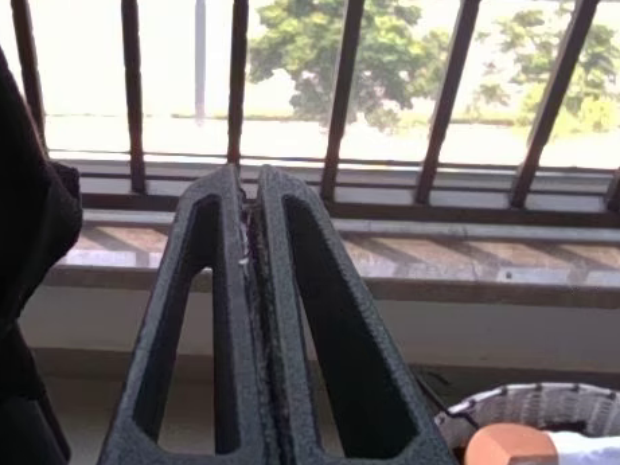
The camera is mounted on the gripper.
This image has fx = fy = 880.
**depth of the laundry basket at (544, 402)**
101.4cm

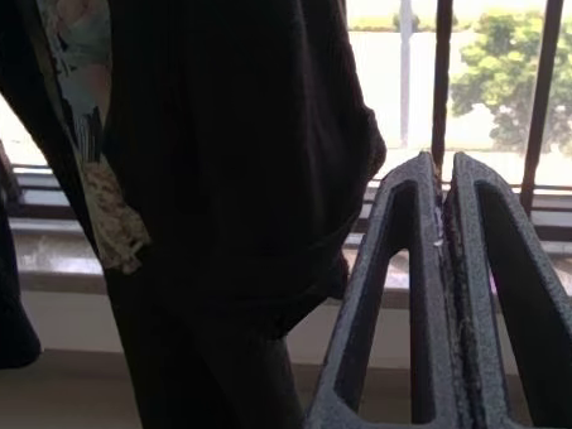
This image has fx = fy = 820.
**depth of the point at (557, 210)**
115.7cm

